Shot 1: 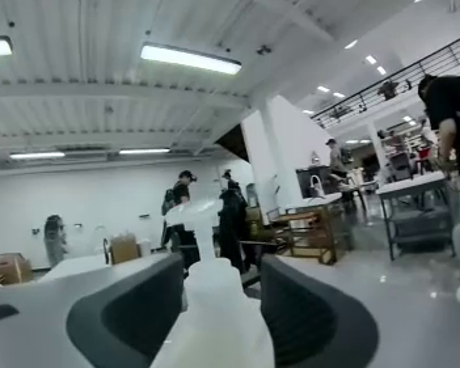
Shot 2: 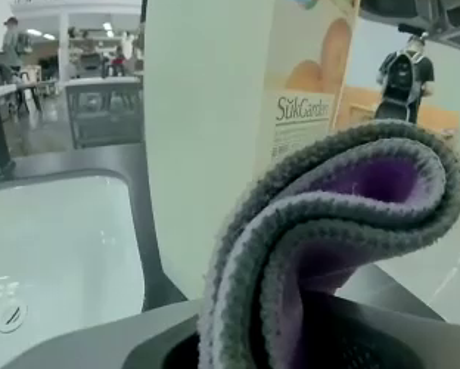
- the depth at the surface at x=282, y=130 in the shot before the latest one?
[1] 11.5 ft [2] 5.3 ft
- 1
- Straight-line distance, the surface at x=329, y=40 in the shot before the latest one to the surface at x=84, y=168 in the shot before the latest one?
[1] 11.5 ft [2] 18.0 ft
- 2
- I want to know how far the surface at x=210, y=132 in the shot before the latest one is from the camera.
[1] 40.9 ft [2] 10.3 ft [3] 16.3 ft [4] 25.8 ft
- 3
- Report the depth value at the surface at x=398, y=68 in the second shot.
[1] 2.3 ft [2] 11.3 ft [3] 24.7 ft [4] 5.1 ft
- 4
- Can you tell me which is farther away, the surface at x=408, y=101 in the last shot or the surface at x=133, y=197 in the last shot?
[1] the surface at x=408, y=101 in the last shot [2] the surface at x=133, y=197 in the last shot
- 1
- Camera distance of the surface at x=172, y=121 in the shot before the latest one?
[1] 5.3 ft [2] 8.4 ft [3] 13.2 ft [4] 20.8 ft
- 3
